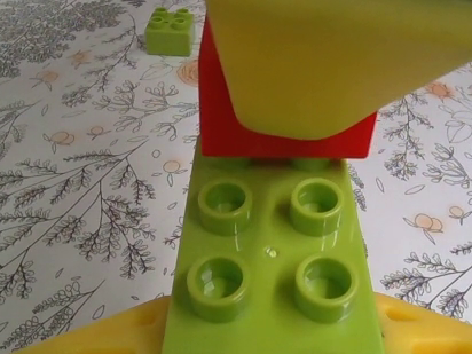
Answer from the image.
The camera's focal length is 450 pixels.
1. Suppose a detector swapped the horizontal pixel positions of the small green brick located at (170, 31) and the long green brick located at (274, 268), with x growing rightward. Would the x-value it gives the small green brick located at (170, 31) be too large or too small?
Too large
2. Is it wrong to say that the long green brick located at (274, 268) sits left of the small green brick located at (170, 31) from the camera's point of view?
Yes
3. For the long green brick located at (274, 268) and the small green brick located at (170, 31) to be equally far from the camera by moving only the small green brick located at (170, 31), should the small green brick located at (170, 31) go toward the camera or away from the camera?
Toward the camera
